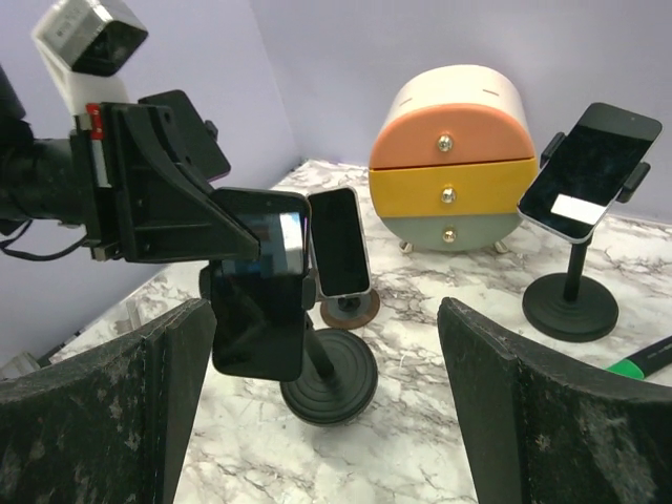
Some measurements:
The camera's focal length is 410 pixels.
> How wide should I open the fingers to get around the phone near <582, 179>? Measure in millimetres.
I'd put it at 70 millimeters.
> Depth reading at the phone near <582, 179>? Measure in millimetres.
Roughly 391 millimeters from the viewpoint.
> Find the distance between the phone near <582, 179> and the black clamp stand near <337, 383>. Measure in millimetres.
327 millimeters or so.
